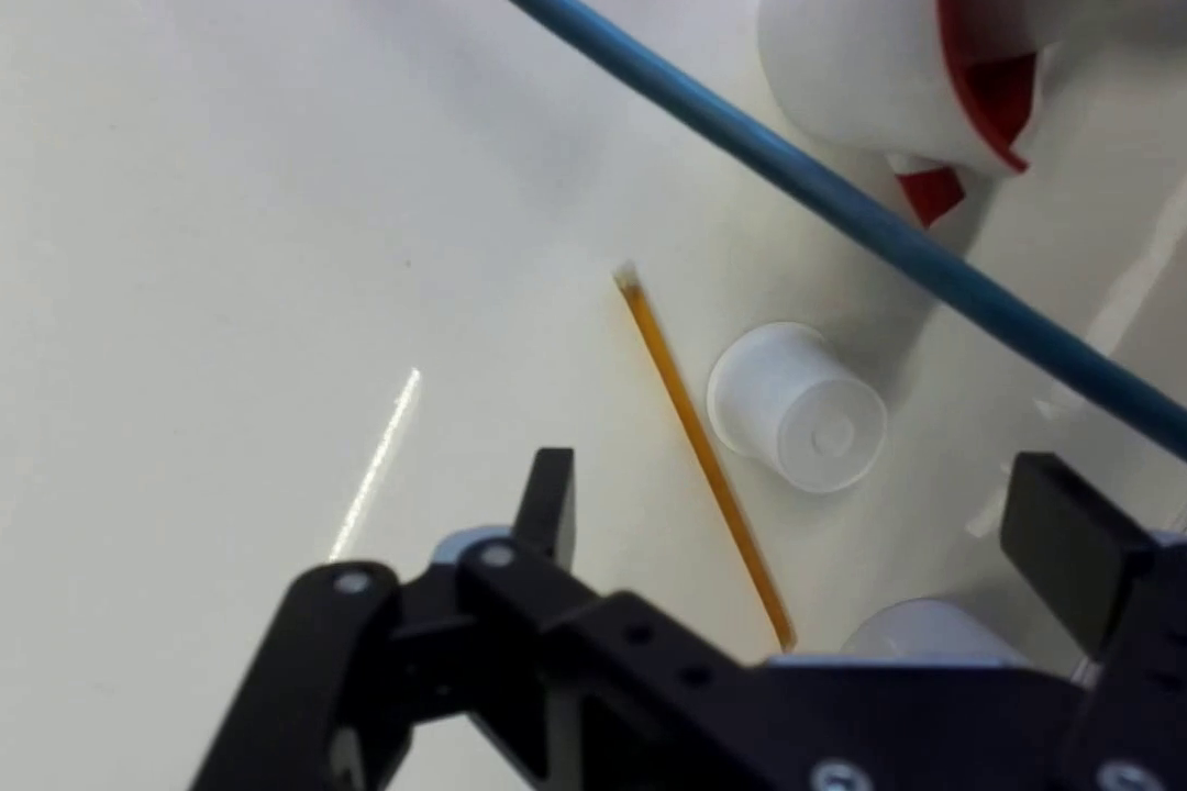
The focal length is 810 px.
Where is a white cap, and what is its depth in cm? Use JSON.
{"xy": [794, 408], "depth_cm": 23.8}
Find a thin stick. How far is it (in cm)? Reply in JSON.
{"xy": [628, 281], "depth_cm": 26.1}
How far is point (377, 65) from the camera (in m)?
0.225
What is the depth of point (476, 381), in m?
0.259
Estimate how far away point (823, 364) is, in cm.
24.8
